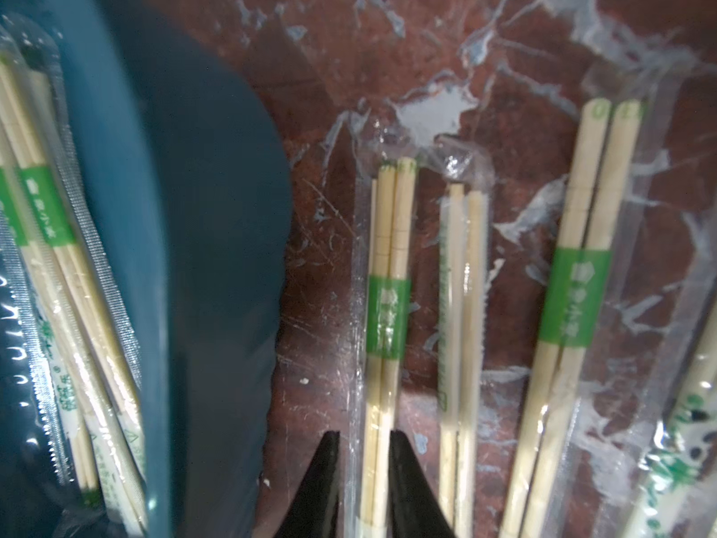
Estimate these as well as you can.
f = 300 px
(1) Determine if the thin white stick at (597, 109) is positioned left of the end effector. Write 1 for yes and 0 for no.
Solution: 0
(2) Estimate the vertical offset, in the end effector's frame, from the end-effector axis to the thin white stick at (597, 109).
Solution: 8.8cm up
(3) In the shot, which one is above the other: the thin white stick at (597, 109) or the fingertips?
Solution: the thin white stick at (597, 109)
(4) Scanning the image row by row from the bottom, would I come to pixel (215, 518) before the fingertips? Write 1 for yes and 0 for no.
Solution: 1
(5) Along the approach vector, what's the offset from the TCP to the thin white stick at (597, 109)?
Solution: 2.3cm
